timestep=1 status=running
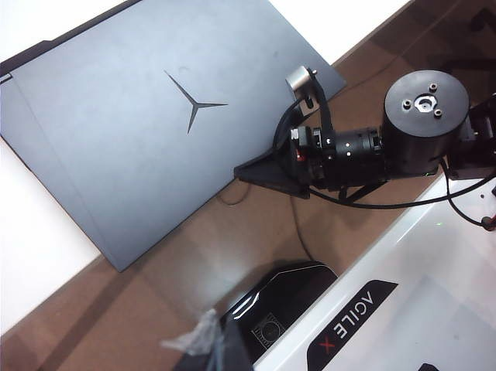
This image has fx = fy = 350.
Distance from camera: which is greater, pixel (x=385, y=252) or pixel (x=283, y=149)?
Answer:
pixel (x=385, y=252)
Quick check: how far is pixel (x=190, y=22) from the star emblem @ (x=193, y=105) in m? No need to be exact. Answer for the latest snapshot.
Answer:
0.12
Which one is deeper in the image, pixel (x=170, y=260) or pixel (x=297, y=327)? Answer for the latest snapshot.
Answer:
pixel (x=170, y=260)
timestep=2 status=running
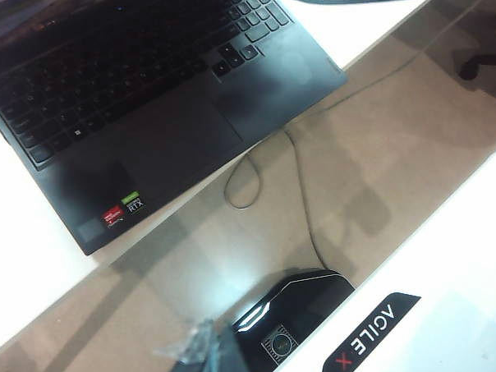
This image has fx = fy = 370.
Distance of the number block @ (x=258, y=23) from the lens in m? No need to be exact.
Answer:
0.46
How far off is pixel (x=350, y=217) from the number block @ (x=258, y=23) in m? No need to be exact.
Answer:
0.91
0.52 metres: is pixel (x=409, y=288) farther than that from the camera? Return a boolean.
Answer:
false
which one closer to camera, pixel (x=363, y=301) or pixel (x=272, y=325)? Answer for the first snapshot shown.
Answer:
pixel (x=363, y=301)
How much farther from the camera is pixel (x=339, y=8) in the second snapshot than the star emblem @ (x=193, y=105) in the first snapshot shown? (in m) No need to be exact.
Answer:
0.10
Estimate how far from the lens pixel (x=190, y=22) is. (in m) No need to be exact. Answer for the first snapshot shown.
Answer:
0.45
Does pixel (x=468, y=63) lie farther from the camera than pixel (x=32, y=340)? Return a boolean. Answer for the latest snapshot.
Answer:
true
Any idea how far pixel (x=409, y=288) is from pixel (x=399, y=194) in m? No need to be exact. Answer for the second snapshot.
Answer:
0.96
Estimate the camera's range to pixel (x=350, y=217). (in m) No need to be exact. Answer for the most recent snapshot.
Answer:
1.25
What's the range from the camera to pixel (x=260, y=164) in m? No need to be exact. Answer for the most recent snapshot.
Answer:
1.26
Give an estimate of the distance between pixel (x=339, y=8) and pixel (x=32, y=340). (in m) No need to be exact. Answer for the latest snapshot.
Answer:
1.09
